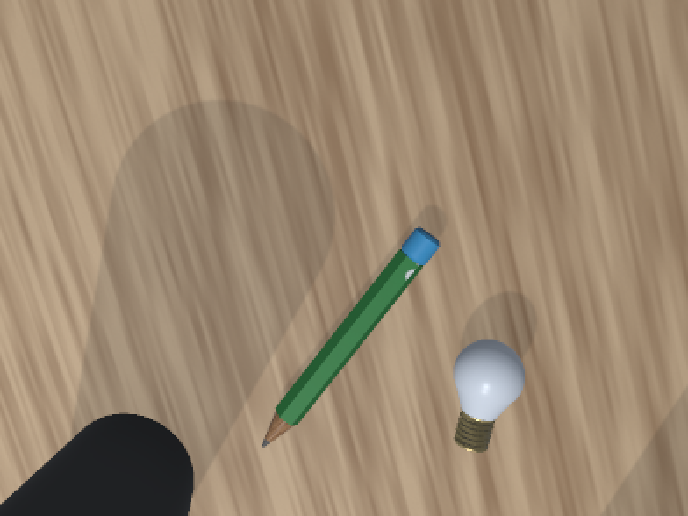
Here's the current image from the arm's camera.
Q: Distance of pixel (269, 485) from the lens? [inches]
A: 10.9 in
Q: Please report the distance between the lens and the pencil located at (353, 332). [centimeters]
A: 25.2 cm
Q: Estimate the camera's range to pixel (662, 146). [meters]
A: 0.247 m
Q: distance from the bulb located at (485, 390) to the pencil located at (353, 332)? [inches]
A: 1.8 in
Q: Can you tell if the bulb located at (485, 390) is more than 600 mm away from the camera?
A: No
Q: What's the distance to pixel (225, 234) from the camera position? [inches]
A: 10.0 in
